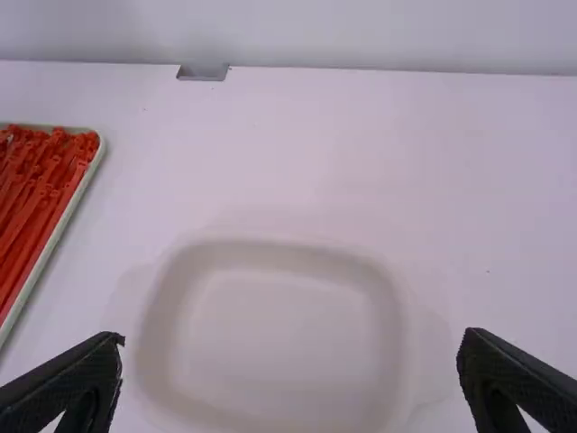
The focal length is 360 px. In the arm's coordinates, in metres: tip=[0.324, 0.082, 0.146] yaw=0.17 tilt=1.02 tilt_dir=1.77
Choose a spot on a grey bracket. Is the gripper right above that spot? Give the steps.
Grey bracket: at (203, 73)
Where the gripper would land: (308, 408)
Gap right in the picture ≈ -0.125 m
Gap up in the picture ≈ 0.390 m
Picture right, in the arm's axes = (cos(yaw), sin(yaw)) = (cos(0.17), sin(0.17)) = (0.986, 0.169)
Picture up, in the arm's axes = (-sin(yaw), cos(yaw)) = (-0.169, 0.986)
Move = gap right × picture right + gap up × picture up = -0.125 × (0.986, 0.169) + 0.390 × (-0.169, 0.986) = (-0.189, 0.363) m
New position = tip + move = (0.324, 0.082) + (-0.189, 0.363) = (0.135, 0.445) m
Length of the move = √((-0.189)² + 0.363²) = 0.409 m
Lined up (within 0.02 m)? 0.409 ≥ 0.02, so no
